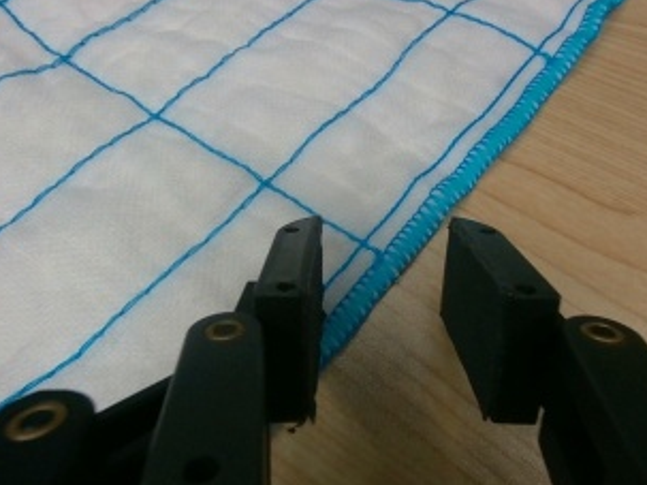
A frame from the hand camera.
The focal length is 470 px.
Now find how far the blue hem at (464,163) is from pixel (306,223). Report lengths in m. 0.062 m
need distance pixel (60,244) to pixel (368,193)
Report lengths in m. 0.086 m
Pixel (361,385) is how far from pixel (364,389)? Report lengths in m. 0.001 m
